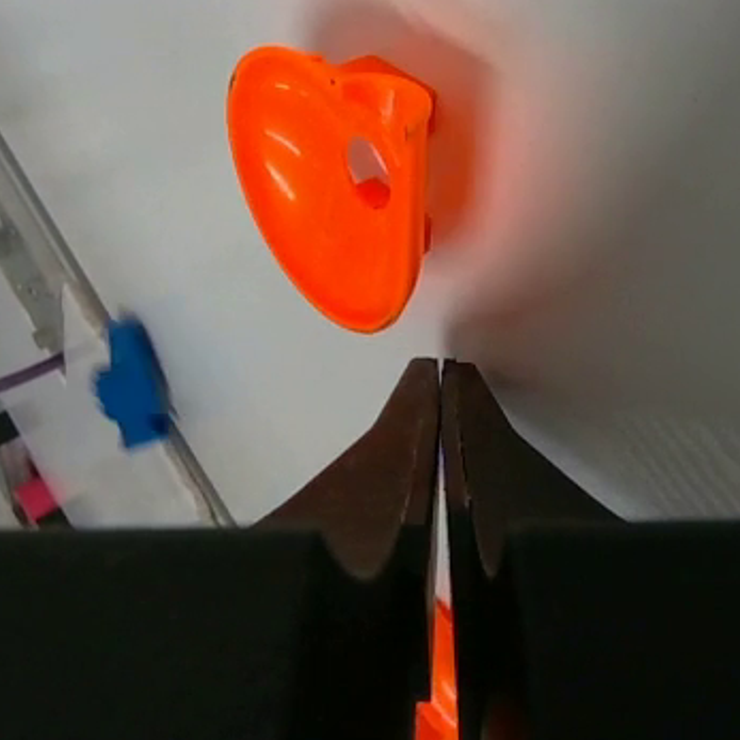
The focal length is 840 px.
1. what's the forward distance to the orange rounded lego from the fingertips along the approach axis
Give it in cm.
1.6
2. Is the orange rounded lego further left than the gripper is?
Yep.
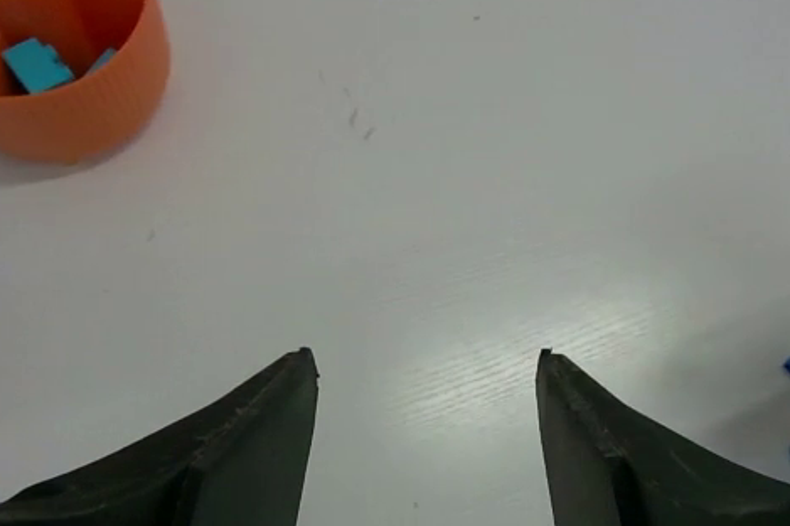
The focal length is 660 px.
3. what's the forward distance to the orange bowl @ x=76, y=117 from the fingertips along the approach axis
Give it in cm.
23.8
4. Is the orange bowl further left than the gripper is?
Yep.
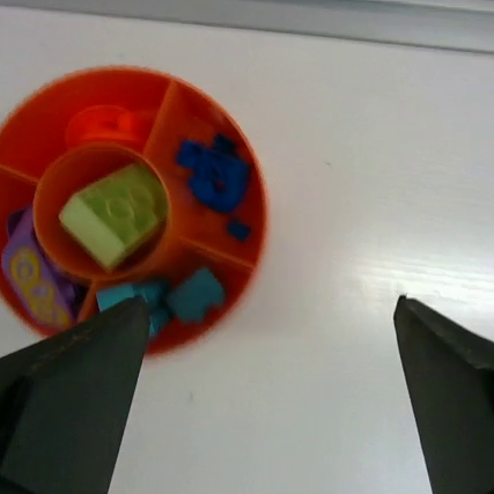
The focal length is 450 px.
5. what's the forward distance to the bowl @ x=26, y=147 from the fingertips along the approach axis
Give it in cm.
11.5
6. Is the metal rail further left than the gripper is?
Nope.
